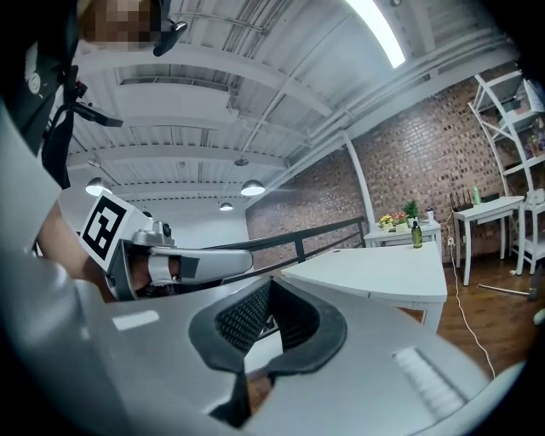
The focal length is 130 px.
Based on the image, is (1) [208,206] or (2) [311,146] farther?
(1) [208,206]

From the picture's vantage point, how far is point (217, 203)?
18.020 feet

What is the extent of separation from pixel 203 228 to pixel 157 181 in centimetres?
258.3

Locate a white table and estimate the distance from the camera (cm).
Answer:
(375, 272), 42.1 cm

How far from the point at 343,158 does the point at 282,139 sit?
52.28 inches

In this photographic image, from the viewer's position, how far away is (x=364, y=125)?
5.272 feet

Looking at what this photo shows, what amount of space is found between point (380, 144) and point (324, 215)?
1632mm

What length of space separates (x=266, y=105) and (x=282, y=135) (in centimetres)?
62.1

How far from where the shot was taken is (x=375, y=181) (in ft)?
5.438

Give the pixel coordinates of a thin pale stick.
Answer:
[501,289]

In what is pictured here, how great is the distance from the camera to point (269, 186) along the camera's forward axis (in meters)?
4.121

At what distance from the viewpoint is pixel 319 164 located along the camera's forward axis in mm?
2520

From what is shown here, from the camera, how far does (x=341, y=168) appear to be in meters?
2.113

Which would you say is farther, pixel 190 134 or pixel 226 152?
pixel 226 152

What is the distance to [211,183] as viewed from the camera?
4.085 m

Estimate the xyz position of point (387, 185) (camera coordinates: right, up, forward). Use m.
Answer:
(1.699, 0.477, 1.508)

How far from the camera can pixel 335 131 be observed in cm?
200.6

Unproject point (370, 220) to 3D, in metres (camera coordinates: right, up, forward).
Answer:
(1.477, -0.053, 1.675)

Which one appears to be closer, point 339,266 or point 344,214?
point 339,266
